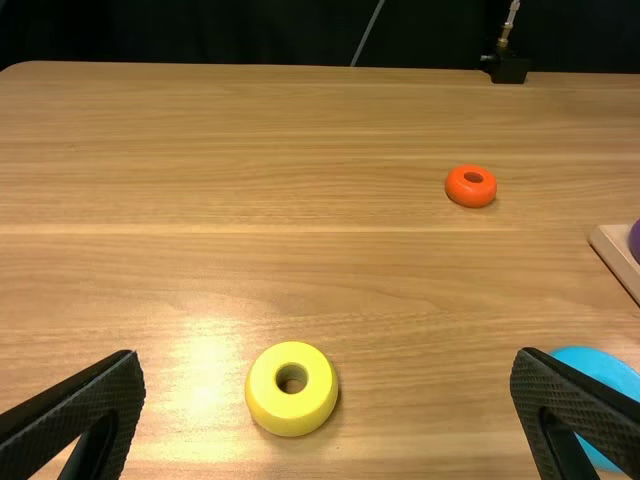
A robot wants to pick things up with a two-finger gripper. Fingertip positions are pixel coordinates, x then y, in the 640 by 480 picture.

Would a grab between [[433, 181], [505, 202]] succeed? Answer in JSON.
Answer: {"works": true}

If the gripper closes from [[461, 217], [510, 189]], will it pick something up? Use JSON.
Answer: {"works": false, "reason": "slips"}

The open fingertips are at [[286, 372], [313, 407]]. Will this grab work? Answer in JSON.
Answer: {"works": false, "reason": "too_narrow"}

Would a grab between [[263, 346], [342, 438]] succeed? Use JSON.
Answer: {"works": true}

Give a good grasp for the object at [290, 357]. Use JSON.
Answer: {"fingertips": [[226, 401], [356, 390]]}

